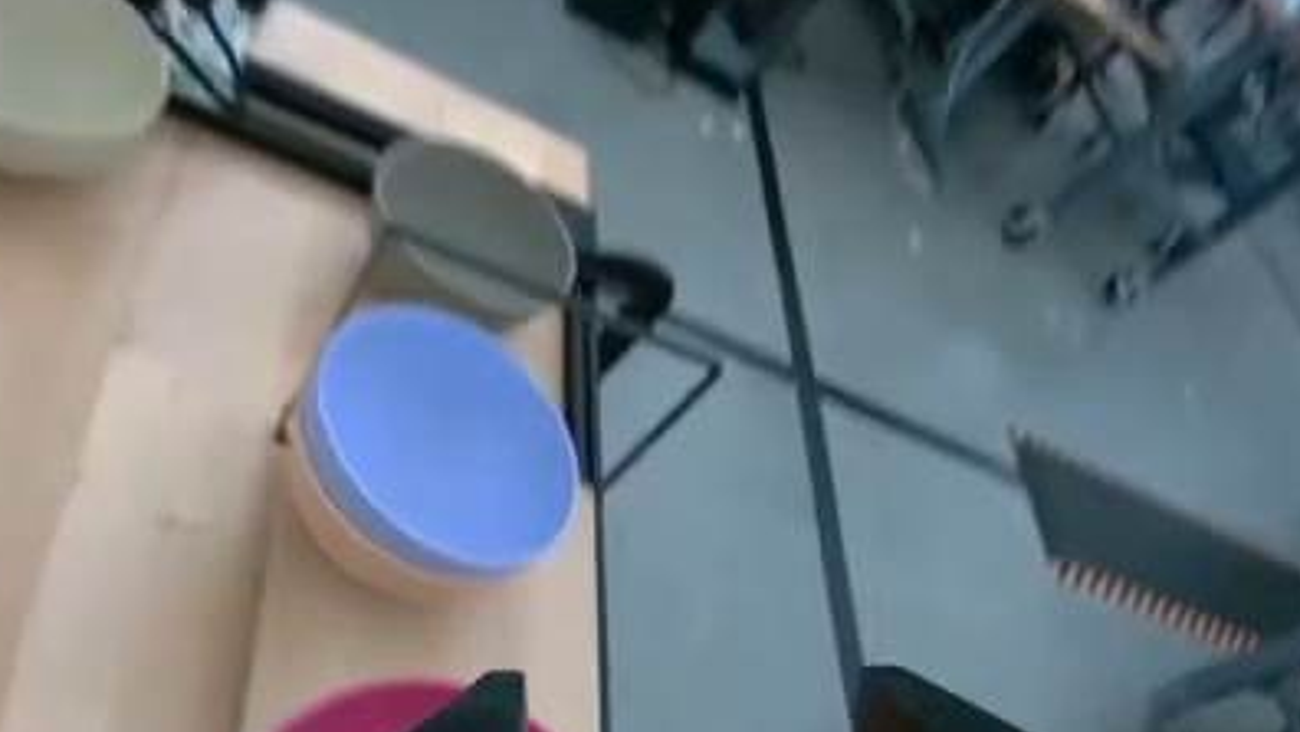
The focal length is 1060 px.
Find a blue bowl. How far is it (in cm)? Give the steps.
Position in the image: (438, 444)
Opposite edges: (332, 338), (548, 554)
Apparent size = √((548 - 332)² + (554 - 338)²) = 305 px
Actual size ≈ 14.8 cm
Depth = focal length · actual size / apparent size = 1060 · 14.8 / 305 = 51.4 cm
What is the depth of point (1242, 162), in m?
3.98
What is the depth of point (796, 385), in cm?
250.5
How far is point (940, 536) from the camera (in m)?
2.50
